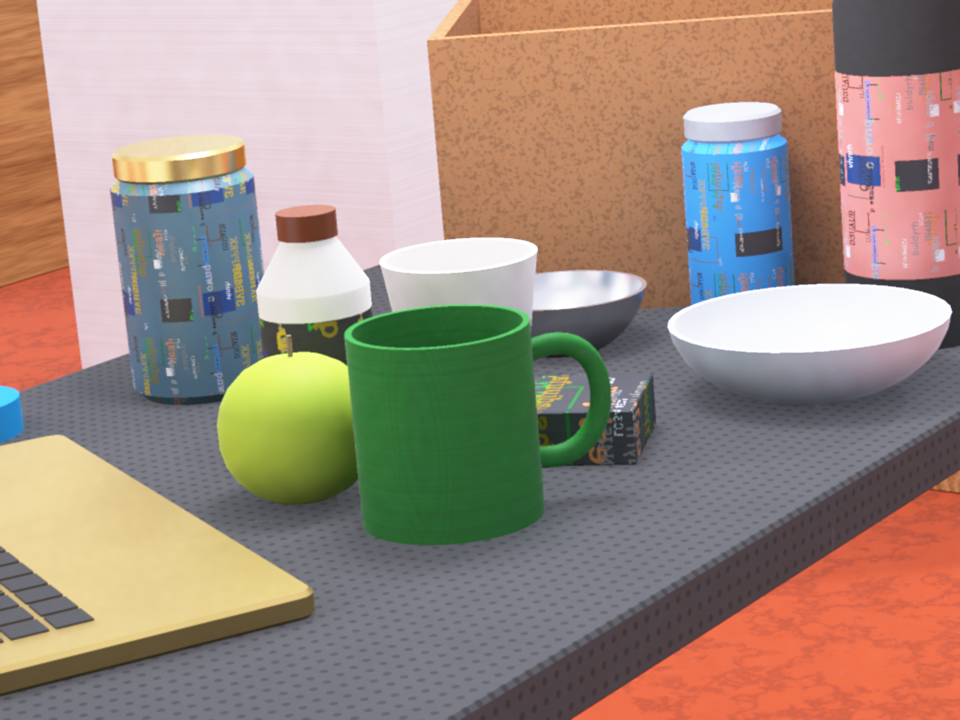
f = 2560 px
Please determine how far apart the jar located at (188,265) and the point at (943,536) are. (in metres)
I'd say 1.78 metres.
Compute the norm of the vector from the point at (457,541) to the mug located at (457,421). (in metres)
I'd say 0.05 metres.
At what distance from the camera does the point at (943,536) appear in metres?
Roughly 2.99 metres.
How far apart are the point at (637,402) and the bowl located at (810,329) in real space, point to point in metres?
Straight line: 0.18 metres.
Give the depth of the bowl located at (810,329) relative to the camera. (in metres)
Around 1.38 metres.
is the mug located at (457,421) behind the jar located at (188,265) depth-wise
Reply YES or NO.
NO
